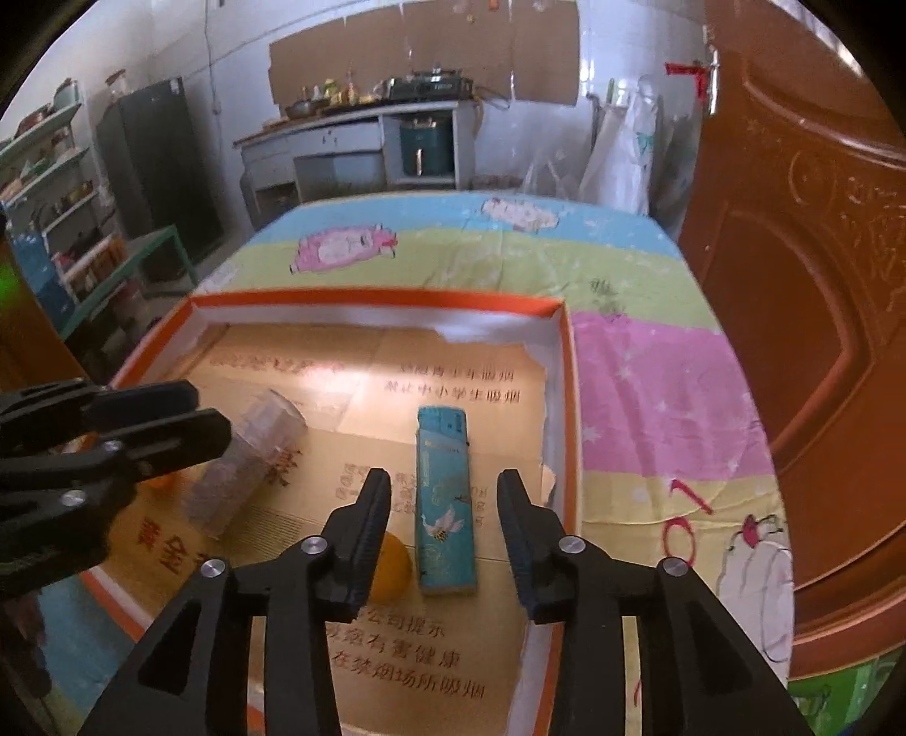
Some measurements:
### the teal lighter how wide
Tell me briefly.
About 2.2 cm across.

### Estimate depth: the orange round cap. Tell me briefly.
Around 11.6 cm.

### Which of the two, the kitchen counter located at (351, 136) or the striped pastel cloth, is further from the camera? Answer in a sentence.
The kitchen counter is the more distant one.

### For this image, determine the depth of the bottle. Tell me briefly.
13.9 cm from the camera.

